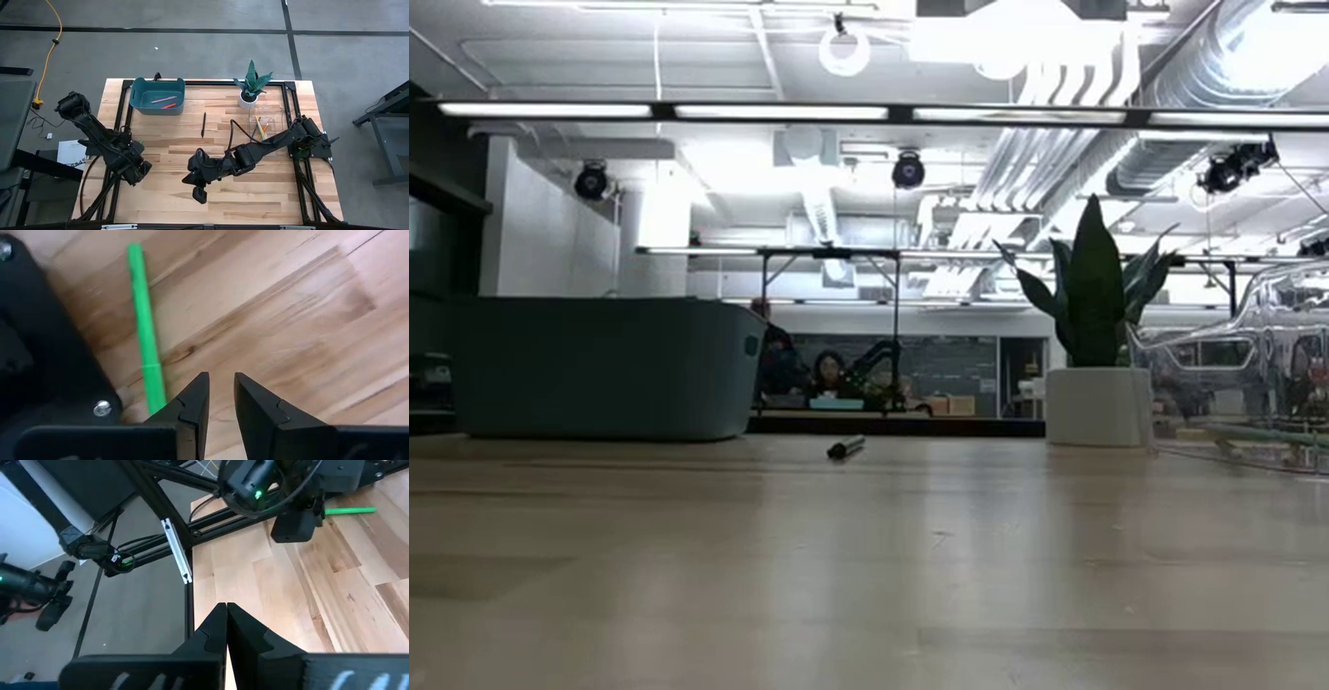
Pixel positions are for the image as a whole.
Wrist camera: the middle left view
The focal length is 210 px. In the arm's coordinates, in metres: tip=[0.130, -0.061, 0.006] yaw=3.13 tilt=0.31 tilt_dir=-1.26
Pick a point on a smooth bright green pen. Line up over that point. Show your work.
Smooth bright green pen: pixel (146, 360)
Spot straight below the gripper: (225, 374)
Offset right in the image ~ -0.048 m
Offset up in the image ~ 0.009 m
Image right, in the arm's axes = (cos(yaw), sin(yaw)) = (cos(3.13), sin(3.13)) = (-1.000, 0.012)
Image up, in the arm's axes = (-sin(yaw), cos(yaw)) = (-0.012, -1.000)
Move = offset right * image right + offset up * image up = -0.048 * (-1.000, 0.012) + 0.009 * (-0.012, -1.000) = (0.048, -0.010) m
Goal = tip + move = (0.130, -0.061) + (0.048, -0.010) = (0.178, -0.071) m
Distance to move = sqrt(0.048**2 + (-0.010)**2) = 0.049 m
Already lined up (within 0.02 m)? 0.049 >= 0.02, so no
